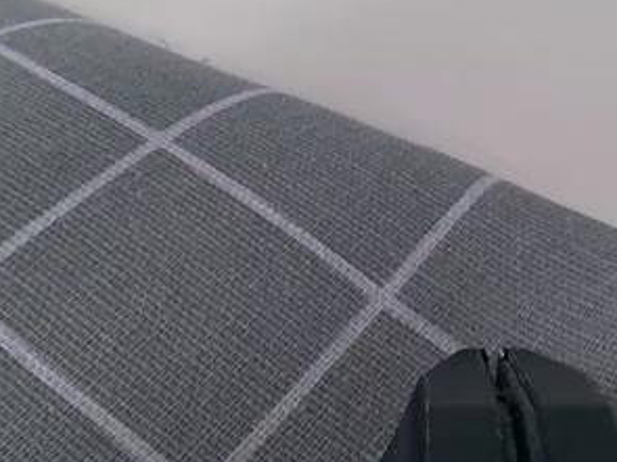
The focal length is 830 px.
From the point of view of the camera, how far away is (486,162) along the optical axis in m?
0.147

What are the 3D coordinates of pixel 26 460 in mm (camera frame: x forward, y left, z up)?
(97, 32, -27)

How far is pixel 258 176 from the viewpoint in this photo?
126 millimetres

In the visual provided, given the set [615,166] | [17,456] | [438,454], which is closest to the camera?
[438,454]

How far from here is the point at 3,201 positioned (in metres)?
0.124

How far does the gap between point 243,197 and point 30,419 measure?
43 millimetres

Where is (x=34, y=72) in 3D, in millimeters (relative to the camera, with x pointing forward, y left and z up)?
(146, 45, 26)

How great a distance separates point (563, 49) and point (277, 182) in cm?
6.9

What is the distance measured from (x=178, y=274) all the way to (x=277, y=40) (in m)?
0.078

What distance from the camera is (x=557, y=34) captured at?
0.531 ft

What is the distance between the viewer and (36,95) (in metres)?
0.141

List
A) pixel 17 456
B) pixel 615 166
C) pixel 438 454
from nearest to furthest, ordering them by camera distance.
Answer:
pixel 438 454 → pixel 17 456 → pixel 615 166

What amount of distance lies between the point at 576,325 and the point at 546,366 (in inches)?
0.87

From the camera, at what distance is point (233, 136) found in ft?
0.437

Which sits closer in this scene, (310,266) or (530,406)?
(530,406)

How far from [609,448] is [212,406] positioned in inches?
1.95

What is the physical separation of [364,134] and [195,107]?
0.028 metres

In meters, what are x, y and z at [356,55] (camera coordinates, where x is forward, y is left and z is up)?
(0.169, -0.010, 0.035)

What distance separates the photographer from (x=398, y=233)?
0.118 meters

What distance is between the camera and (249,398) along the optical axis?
101 mm

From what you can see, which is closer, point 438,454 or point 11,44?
point 438,454

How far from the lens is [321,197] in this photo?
0.123m
